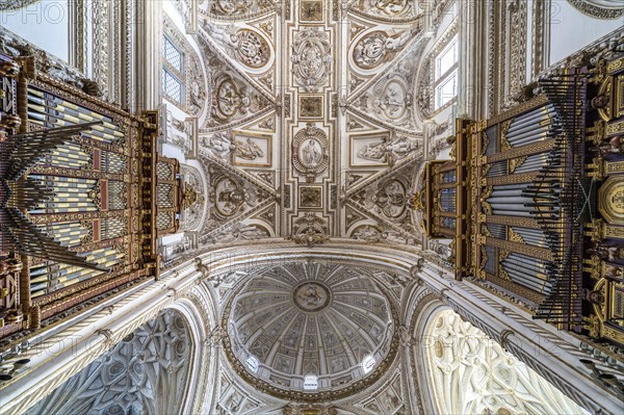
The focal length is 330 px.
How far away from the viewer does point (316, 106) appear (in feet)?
67.2

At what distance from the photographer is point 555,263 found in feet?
24.1

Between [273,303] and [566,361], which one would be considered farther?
[273,303]

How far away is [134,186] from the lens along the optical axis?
1097 centimetres

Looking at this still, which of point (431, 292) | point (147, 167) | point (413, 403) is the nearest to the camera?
point (147, 167)

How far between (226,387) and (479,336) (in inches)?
550

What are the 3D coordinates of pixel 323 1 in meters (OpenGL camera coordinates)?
(0.72, 12.33, -19.59)

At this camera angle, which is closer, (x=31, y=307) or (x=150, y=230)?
(x=31, y=307)

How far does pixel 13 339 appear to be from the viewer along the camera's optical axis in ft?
21.9

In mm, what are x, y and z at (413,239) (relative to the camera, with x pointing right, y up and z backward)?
(5504, -1750, -17766)

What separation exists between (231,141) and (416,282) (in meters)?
12.8

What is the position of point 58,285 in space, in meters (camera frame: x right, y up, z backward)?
(-6.15, -1.89, -7.95)

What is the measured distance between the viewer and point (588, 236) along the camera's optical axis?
7.05 m

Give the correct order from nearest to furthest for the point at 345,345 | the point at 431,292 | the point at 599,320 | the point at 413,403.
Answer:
the point at 599,320 < the point at 431,292 < the point at 413,403 < the point at 345,345

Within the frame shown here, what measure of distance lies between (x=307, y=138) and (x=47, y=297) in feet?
51.5

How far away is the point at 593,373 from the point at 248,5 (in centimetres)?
2138

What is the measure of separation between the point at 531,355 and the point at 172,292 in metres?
11.0

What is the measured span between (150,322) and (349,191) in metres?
13.0

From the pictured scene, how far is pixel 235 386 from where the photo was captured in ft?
62.7

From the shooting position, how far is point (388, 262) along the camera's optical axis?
1698 centimetres

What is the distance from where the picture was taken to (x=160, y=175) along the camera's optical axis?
488 inches

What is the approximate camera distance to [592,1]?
7359 millimetres

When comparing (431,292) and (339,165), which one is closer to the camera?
(431,292)
